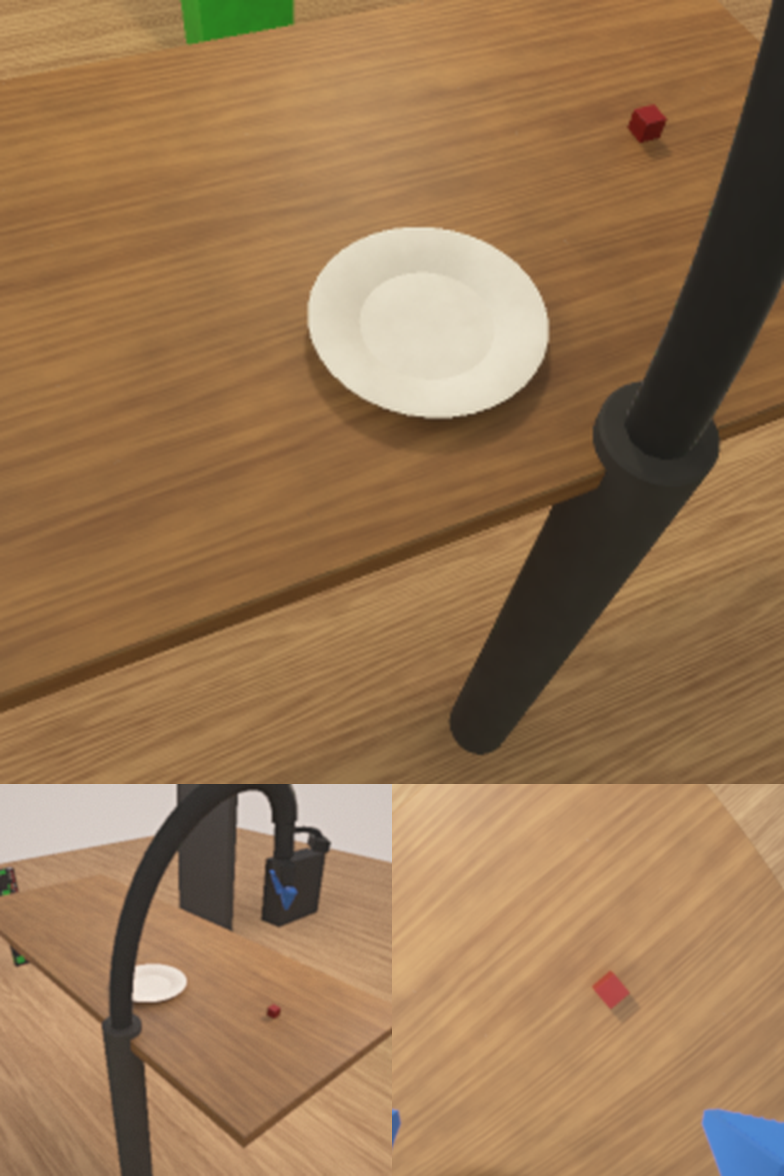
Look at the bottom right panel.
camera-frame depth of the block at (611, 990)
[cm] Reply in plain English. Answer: The distance from the camera to the block at (611, 990) is 36.1 centimetres.
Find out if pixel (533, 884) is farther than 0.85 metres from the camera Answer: nope
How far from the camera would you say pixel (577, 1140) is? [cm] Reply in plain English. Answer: From where the picture was taken, pixel (577, 1140) is about 40.7 centimetres away.
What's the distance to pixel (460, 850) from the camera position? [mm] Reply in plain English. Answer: Relative to the camera, pixel (460, 850) sits at a depth of 350 millimetres.
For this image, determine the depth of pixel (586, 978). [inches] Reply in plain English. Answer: The distance from the camera to pixel (586, 978) is 15.0 inches.
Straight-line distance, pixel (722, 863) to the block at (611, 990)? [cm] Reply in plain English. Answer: Going straight from pixel (722, 863) to the block at (611, 990) covers 16.7 centimetres.
